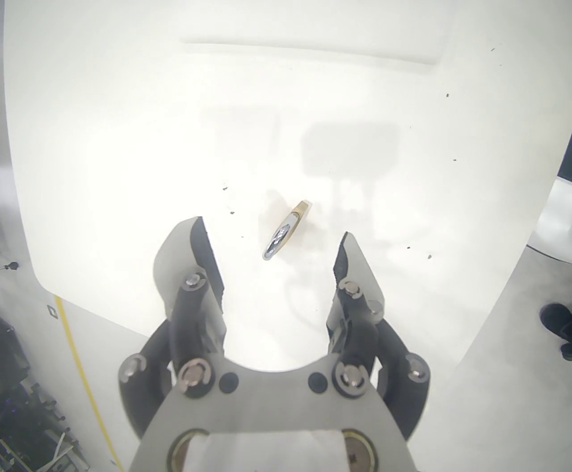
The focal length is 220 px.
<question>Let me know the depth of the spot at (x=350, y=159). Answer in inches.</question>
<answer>I'd say 6.4 inches.</answer>
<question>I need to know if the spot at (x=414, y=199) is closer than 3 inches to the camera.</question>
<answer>no</answer>
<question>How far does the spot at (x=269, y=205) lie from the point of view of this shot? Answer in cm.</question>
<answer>19.0 centimetres.</answer>
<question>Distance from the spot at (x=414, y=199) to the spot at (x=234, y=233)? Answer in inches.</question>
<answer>roughly 6.1 inches</answer>
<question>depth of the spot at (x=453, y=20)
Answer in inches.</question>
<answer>It's 4.8 inches away.</answer>
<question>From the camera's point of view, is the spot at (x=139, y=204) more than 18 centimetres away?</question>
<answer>yes</answer>
